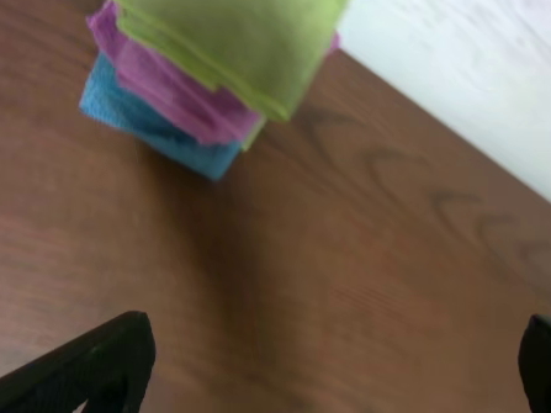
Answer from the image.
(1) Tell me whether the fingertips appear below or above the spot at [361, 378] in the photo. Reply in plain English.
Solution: In the photo, the fingertips are above the spot at [361, 378].
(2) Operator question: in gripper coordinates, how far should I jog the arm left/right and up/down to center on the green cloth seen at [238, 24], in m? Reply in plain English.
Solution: To center the green cloth seen at [238, 24] on the tool axis, the gripper moves 0.051 m to the left and 0.059 m up.
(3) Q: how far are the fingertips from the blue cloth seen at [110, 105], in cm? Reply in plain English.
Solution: The gap from the gripper tips to the blue cloth seen at [110, 105] is around 26.4 cm.
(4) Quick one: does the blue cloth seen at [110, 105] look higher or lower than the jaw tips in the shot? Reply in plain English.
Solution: In the shot, the blue cloth seen at [110, 105] appears higher than the jaw tips.
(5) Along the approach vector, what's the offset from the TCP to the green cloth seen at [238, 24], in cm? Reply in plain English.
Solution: Projected onto the approach axis, the distance from the fingertips to the green cloth seen at [238, 24] comes to 16.3 cm.
